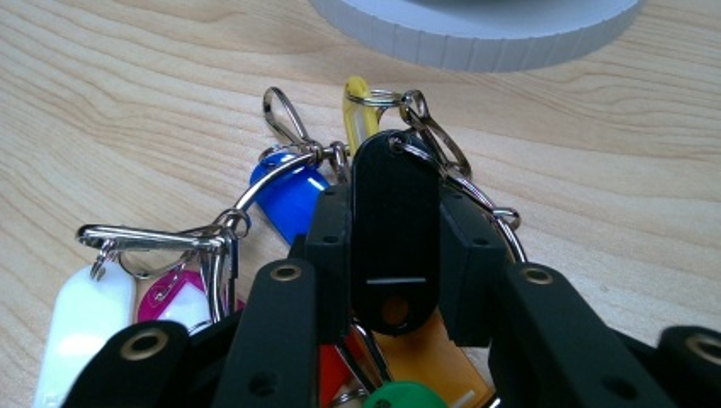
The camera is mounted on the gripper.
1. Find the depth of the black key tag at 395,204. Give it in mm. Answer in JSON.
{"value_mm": 82}
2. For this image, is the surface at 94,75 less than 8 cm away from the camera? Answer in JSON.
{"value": false}
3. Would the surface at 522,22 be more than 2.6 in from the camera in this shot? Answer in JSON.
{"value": true}
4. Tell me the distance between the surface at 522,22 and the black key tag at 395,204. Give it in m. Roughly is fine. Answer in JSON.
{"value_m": 0.10}
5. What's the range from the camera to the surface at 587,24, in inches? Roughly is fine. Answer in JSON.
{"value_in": 5}
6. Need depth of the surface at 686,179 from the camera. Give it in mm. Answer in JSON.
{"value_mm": 121}
